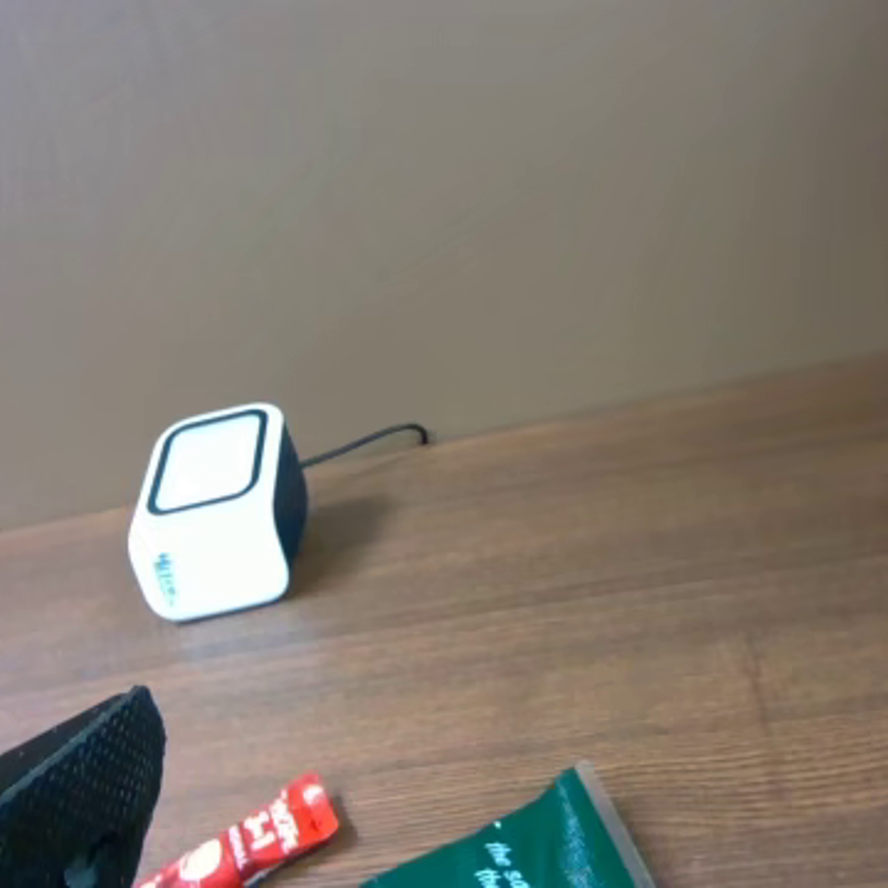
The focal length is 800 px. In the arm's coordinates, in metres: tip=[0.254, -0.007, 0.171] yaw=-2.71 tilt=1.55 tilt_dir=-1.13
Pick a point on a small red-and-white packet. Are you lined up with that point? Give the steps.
Small red-and-white packet: at (289, 827)
Where the gripper would land if it went straight down: below the picture
Error right in the picture ~ -0.141 m
Error up in the picture ~ 0.142 m
Picture right, in the arm's axes = (cos(yaw), sin(yaw)) = (cos(-2.71), sin(-2.71)) = (-0.908, -0.418)
Picture up, in the arm's axes = (-sin(yaw), cos(yaw)) = (0.418, -0.908)
Move = error right * picture right + error up * picture up = -0.141 * (-0.908, -0.418) + 0.142 * (0.418, -0.908) = (0.187, -0.070) m
Goal = tip + move = (0.254, -0.007) + (0.187, -0.070) = (0.441, -0.077) m
Length of the move = sqrt(0.187**2 + (-0.070)**2) = 0.200 m
Lined up (within 0.02 m)? 0.200 >= 0.02, so no
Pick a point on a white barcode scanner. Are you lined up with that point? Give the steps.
White barcode scanner: at (223, 497)
Where the gripper would land if it went straight down: below the picture
Error right in the picture ~ -0.225 m
Error up in the picture ~ 0.338 m
Picture right, in the arm's axes = (cos(yaw), sin(yaw)) = (cos(-2.71), sin(-2.71)) = (-0.908, -0.418)
Picture up, in the arm's axes = (-sin(yaw), cos(yaw)) = (0.418, -0.908)
Move = error right * picture right + error up * picture up = -0.225 * (-0.908, -0.418) + 0.338 * (0.418, -0.908) = (0.346, -0.213) m
Goal = tip + move = (0.254, -0.007) + (0.346, -0.213) = (0.600, -0.220) m
Length of the move = sqrt(0.346**2 + (-0.213)**2) = 0.406 m
Lined up (within 0.02 m)? 0.406 >= 0.02, so no
